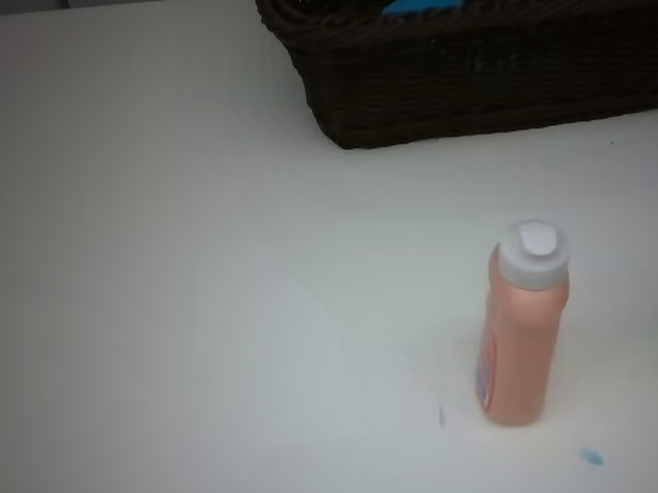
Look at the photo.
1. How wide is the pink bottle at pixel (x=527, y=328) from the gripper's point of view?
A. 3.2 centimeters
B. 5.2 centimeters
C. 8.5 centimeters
A
